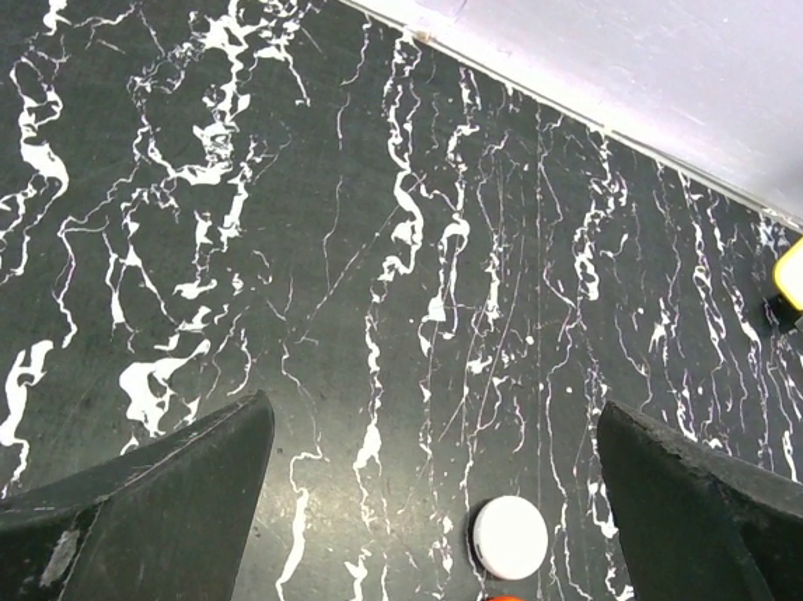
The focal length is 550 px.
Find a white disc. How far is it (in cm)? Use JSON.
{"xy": [509, 526], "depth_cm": 34.0}
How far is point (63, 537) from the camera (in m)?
0.068
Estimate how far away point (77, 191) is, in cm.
30.0
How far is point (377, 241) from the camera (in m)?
0.383
